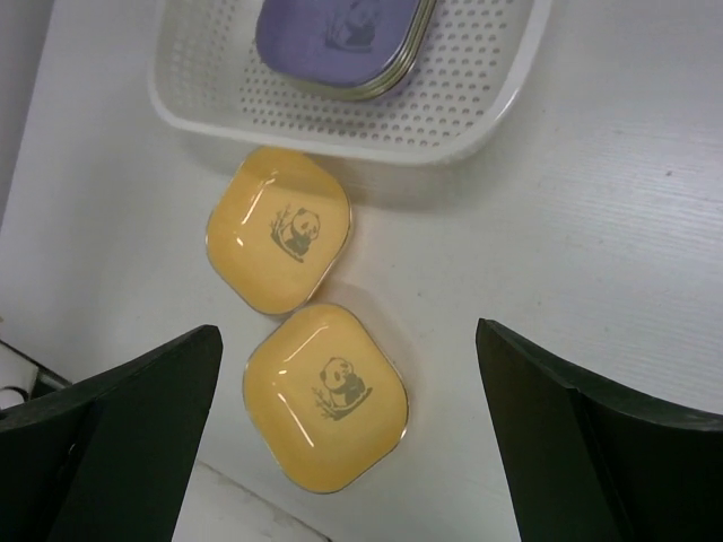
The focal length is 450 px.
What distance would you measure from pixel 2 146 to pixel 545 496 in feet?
2.802

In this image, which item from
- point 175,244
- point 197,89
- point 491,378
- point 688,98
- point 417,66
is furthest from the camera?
point 175,244

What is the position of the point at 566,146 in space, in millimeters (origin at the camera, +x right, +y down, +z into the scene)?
(157, -99, 343)

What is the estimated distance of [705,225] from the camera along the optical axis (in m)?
0.302

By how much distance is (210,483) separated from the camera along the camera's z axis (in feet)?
1.517

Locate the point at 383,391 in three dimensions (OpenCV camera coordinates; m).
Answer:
(0.017, 0.101, 0.383)

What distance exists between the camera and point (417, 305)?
0.384 metres

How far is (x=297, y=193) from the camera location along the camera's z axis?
439 mm

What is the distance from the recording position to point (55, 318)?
0.593 metres

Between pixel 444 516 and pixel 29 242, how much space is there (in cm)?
65.3

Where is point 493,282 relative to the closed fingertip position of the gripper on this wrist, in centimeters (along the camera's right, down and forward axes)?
(10.9, -1.2, 20.9)

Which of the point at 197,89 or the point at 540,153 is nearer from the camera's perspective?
the point at 540,153

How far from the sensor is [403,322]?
38.8cm

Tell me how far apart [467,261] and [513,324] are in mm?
63

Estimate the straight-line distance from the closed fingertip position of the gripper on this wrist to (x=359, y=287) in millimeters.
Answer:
258

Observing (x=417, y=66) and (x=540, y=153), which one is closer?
(x=540, y=153)

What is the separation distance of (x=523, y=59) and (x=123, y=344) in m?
0.515

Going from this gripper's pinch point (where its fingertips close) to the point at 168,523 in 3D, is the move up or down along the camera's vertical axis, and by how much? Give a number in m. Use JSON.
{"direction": "down", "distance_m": 0.042}

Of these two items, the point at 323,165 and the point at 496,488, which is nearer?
the point at 496,488

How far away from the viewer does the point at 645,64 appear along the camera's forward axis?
1.062 ft

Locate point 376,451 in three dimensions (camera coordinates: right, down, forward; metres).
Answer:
(0.011, 0.148, 0.371)

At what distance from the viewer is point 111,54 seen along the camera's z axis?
1.909ft

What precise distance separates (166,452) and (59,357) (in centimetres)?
59.7

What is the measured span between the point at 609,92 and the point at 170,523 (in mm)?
379

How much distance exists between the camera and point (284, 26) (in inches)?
15.61

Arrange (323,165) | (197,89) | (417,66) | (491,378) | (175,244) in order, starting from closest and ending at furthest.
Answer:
(491,378), (417,66), (323,165), (197,89), (175,244)

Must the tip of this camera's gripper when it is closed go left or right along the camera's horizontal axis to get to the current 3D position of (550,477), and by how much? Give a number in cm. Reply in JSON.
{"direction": "right", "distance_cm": 4.4}
